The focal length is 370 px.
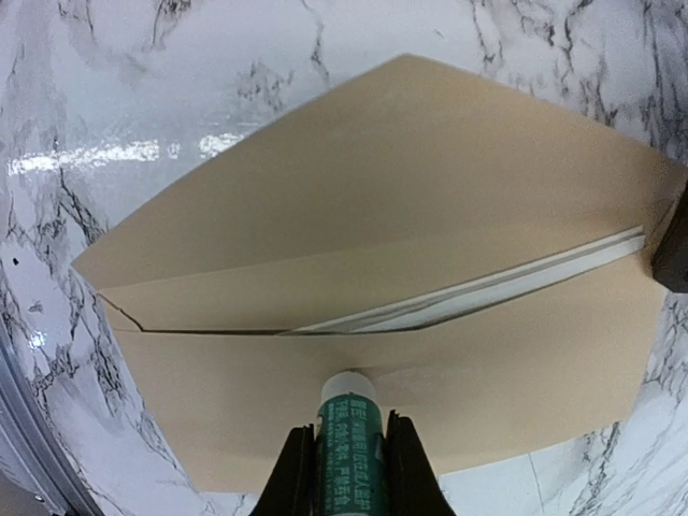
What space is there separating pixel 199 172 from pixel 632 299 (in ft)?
0.532

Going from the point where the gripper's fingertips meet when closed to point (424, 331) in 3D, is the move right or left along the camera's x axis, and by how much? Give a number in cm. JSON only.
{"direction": "right", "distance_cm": 2.7}

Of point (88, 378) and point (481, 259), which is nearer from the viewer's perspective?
point (481, 259)

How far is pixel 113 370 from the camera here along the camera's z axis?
0.135 m

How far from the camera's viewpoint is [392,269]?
109 mm

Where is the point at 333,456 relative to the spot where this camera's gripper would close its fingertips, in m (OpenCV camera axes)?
(-0.001, -0.006, -0.017)

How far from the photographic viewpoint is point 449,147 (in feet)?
0.313

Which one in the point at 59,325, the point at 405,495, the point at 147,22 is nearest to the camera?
the point at 405,495

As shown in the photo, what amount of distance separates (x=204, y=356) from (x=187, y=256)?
0.037m

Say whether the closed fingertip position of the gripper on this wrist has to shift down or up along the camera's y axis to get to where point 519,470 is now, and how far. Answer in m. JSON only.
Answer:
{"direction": "down", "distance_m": 0.054}

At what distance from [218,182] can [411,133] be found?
55 mm

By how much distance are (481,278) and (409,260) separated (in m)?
0.025

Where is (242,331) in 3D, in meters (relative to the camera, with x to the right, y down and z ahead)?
(-0.030, 0.025, 0.118)

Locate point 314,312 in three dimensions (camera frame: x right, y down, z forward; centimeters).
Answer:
(-0.6, 1.7, 11.5)

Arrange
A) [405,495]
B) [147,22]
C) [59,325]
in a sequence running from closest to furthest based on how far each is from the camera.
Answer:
[405,495]
[147,22]
[59,325]

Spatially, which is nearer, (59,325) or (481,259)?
(481,259)

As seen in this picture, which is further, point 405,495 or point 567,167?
point 567,167

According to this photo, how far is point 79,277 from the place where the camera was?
12.1cm

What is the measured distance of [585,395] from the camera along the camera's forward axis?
0.420ft

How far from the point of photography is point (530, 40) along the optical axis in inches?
3.46

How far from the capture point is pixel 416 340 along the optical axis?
0.116 meters

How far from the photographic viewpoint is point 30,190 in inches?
4.34

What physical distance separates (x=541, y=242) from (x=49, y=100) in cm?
17.6

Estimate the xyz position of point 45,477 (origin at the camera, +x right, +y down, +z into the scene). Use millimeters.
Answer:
(-216, 165, 183)

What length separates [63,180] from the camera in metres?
0.108

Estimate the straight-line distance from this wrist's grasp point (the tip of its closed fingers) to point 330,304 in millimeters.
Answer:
42

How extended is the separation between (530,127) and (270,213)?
7.9 centimetres
